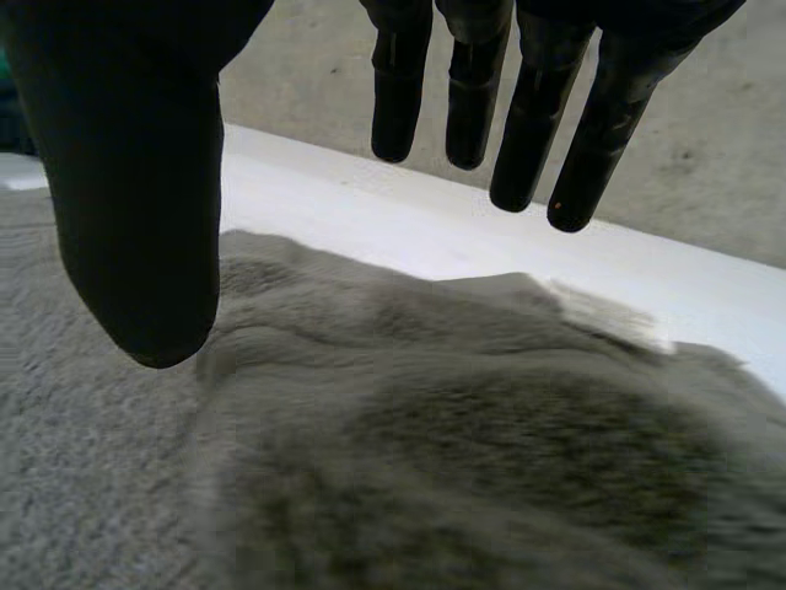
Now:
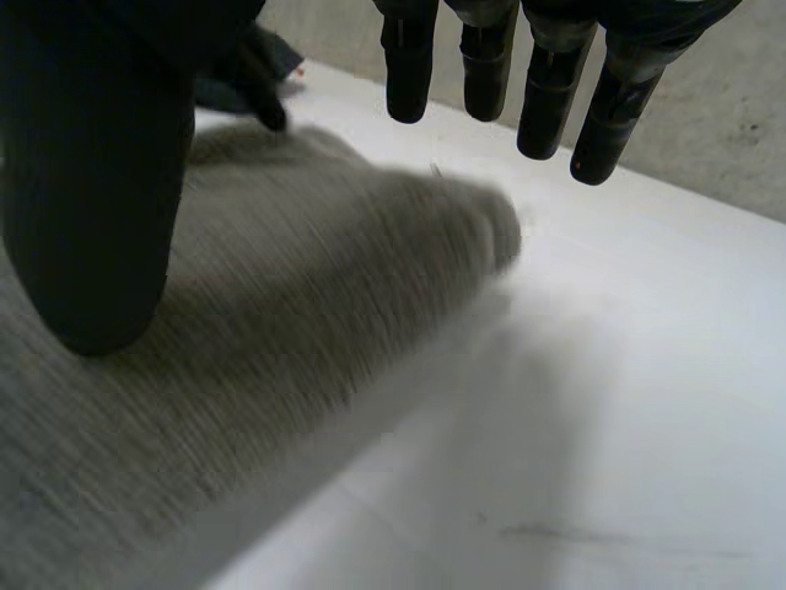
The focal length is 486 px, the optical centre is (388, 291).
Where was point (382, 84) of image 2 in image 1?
[300, 139]
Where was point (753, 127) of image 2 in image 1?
[685, 155]
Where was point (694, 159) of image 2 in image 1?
[629, 193]
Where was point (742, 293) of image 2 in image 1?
[703, 336]
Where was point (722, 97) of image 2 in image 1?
[648, 126]
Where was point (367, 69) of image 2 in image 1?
[283, 125]
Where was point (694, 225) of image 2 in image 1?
[637, 262]
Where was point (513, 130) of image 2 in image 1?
[438, 177]
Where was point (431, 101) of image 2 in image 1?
[351, 153]
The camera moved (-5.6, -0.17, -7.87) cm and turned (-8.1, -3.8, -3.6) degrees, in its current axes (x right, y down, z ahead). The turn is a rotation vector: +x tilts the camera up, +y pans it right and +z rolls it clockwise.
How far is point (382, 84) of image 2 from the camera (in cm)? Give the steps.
Same point in image 1: (300, 139)
Lens distortion: small
Without the rotation = (300, 139) rotated by (8.1, 3.8, 3.6) degrees = (341, 57)
Shift in x = 341 - 382 = -41 px
Pixels from centre = 341 - 388 = -47 px
Depth = (focal length * move right - pixels from centre * move ahead) / shift = (486 * (-5.6) - (-47) * (-7.87)) / (-41) = (-2721.6 - 369.89) / (-41) = -3091.49 / (-41) = 75.4 cm
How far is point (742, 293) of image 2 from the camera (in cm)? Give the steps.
Same point in image 1: (703, 336)
Lens distortion: small
Without the rotation = (703, 336) rotated by (8.1, 3.8, 3.6) degrees = (747, 289)
Shift in x = 747 - 742 = 5 px, too small to triangulate
Depth ≈ 31.8 cm
